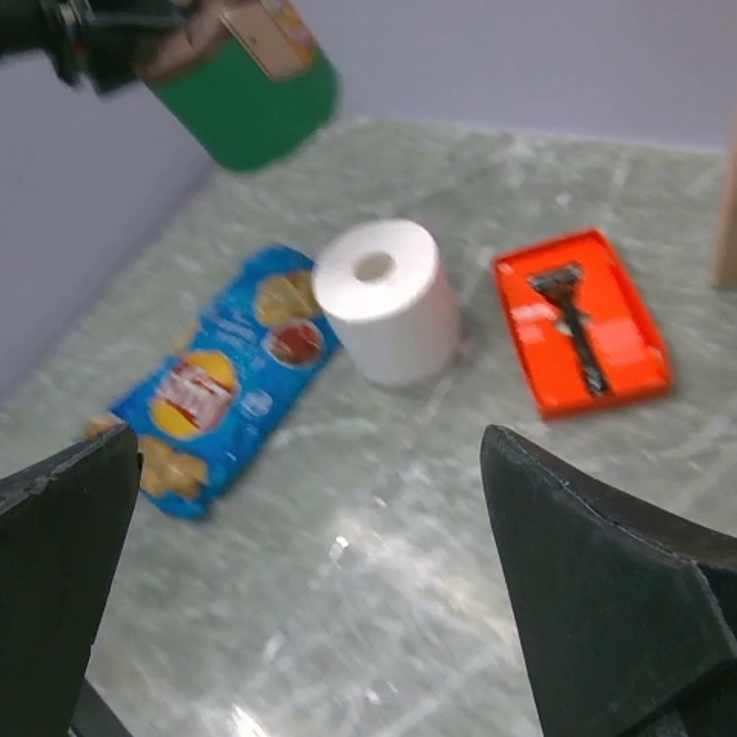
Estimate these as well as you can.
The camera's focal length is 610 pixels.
gripper aperture needed for the orange razor pack?
10.5 cm

What's the length of the vector from the orange razor pack at (585,333) to the blue chip bag at (203,415)?
35.0 cm

Given the orange razor pack and the green canister, return the one closer to the camera.
the green canister

